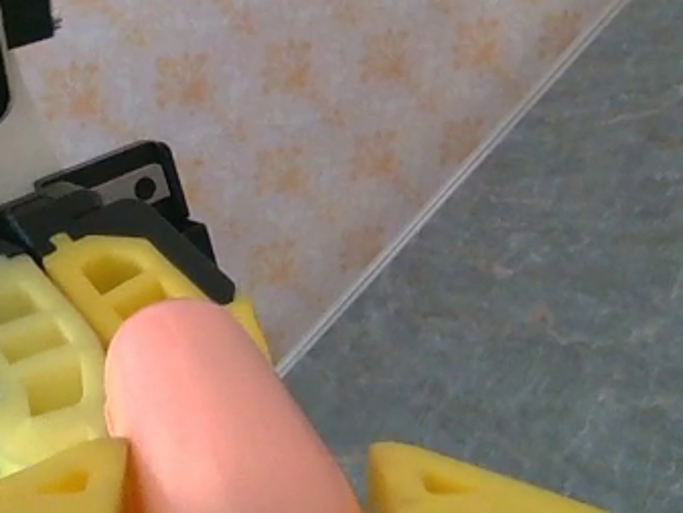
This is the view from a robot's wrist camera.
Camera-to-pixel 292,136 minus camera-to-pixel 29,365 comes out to 23 in.
